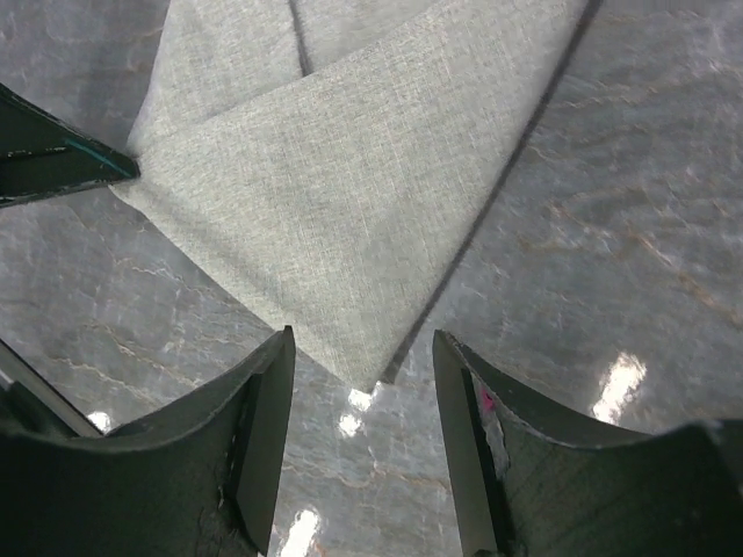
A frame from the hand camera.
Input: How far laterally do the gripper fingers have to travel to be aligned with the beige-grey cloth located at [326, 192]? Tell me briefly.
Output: My estimate is 1.8 cm left.
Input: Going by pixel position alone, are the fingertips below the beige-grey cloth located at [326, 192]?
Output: Yes.
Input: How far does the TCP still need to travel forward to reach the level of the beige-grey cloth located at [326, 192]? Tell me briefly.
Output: 9.9 cm from the fingertips.
